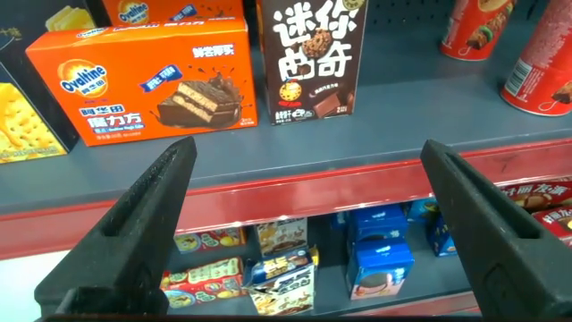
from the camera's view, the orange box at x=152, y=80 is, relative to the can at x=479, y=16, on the left.
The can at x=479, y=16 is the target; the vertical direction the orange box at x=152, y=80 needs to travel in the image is up.
